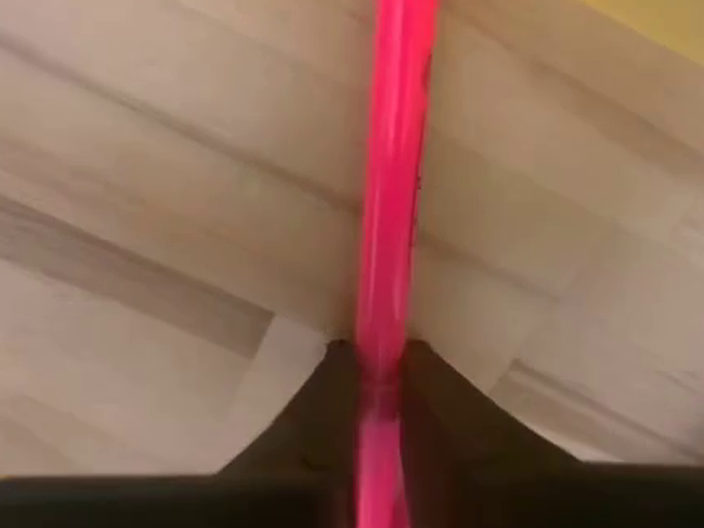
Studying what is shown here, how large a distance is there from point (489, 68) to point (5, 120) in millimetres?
86

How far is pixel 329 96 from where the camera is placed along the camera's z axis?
91mm

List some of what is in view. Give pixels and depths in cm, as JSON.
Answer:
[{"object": "thin pink marker", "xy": [390, 175], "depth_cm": 9.1}, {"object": "wooden worktop", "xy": [52, 193], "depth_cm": 9.7}]

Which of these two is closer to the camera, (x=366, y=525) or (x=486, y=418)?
(x=486, y=418)

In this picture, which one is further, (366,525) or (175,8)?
(366,525)

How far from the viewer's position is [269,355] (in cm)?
11.1

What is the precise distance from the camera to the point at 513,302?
10.7cm

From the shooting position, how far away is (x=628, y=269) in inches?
4.10

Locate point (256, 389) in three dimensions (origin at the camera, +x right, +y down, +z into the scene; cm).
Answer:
(-2.1, 2.8, 11.5)

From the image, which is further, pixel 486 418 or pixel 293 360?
pixel 293 360

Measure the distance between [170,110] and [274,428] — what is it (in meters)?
0.059

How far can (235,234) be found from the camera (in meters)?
0.101

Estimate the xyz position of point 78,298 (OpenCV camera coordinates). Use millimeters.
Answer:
(-57, 7, 106)

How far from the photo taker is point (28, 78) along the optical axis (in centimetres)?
8.9

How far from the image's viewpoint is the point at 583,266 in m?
0.104

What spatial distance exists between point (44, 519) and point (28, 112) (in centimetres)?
8.3

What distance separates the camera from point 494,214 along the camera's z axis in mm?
100

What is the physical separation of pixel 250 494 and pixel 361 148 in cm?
7.1
